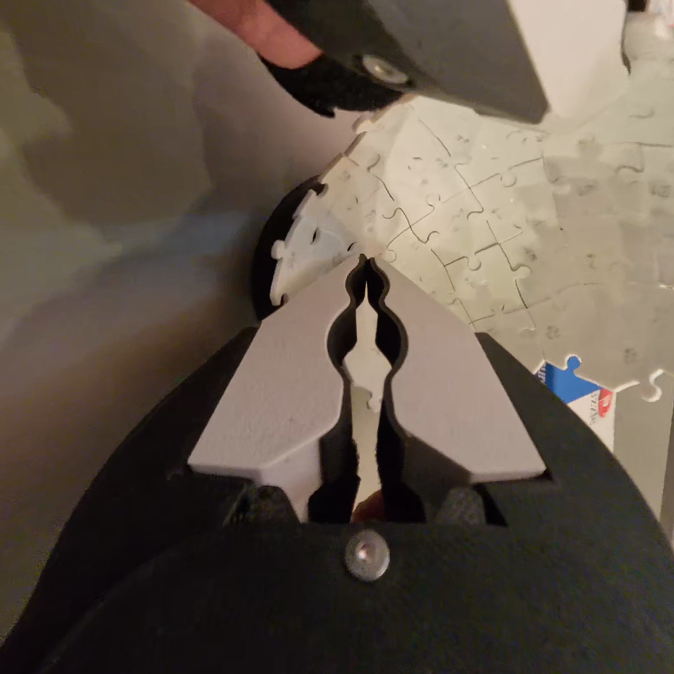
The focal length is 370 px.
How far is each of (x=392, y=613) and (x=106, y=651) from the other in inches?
1.26

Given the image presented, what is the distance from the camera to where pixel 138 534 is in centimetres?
6.1

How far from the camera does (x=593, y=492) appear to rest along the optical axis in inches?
2.40

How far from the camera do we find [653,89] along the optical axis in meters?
0.07

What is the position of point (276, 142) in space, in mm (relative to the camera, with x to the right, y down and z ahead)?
(-21, -71, 132)

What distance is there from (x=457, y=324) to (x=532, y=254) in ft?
0.21

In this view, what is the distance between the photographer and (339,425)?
7.4 centimetres

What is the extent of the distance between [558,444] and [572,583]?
0.082ft

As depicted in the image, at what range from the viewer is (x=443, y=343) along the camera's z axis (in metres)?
0.09

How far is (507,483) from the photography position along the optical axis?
0.06 meters

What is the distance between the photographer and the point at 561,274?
0.432 ft

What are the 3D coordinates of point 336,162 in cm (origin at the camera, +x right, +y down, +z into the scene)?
(0.0, -5.3, 10.9)

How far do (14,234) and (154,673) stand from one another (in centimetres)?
11.2

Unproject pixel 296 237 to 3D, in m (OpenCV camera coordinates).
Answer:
(-0.012, -0.031, 0.115)

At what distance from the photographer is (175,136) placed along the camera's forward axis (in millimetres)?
117

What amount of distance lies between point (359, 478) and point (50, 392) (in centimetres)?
12.5

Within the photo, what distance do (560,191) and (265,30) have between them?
0.11 meters

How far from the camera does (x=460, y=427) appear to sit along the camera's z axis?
0.07 meters
